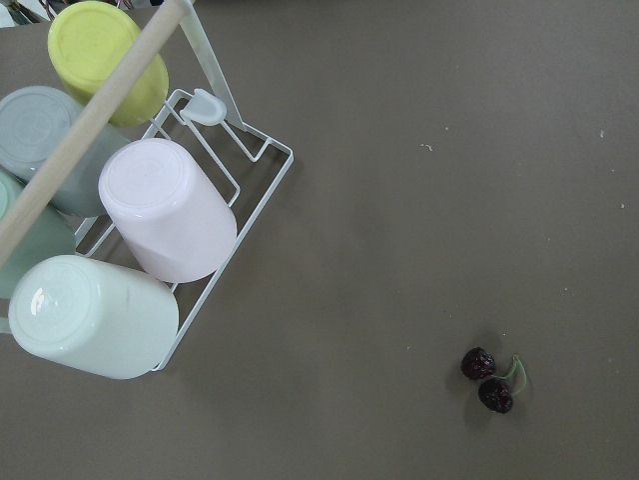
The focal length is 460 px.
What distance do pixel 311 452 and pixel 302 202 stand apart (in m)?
0.21

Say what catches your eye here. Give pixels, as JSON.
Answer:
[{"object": "cup rack", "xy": [109, 220]}]

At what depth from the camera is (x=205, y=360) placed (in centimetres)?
39.7

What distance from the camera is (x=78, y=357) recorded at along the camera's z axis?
25.4cm

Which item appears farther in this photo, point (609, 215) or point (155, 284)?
point (609, 215)

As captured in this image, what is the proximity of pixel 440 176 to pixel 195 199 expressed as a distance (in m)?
0.24

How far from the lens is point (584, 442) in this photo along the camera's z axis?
379 mm

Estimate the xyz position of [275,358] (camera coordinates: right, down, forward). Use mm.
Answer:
(-38, 99, 397)

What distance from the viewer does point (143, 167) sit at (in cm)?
26.6

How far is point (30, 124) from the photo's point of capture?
275 millimetres

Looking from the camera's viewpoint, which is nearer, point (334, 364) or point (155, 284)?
point (155, 284)

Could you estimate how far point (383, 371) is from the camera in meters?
0.39

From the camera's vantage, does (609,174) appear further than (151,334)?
Yes

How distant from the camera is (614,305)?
0.40 metres

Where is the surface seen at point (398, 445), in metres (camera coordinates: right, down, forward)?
(0.065, 0.166, 0.381)

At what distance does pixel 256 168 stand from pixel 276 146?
28 mm

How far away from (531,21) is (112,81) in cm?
40.7

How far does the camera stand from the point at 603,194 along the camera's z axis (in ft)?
1.39
